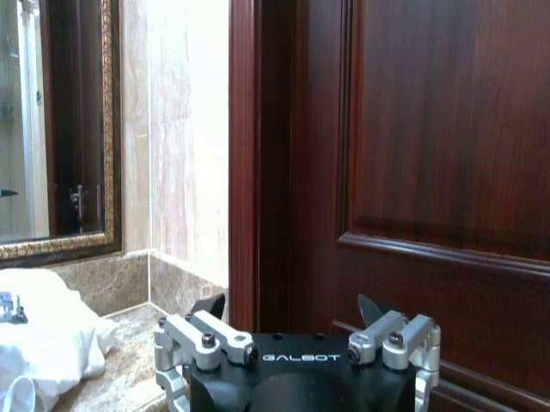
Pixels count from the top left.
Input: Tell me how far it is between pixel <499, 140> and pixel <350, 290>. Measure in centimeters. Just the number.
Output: 29.0
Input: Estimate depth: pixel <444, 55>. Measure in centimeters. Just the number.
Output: 41.5
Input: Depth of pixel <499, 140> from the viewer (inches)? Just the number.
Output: 14.8
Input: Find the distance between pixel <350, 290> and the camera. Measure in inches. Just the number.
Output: 20.6
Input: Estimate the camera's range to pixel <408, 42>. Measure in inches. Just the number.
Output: 17.6
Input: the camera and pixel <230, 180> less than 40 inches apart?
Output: Yes
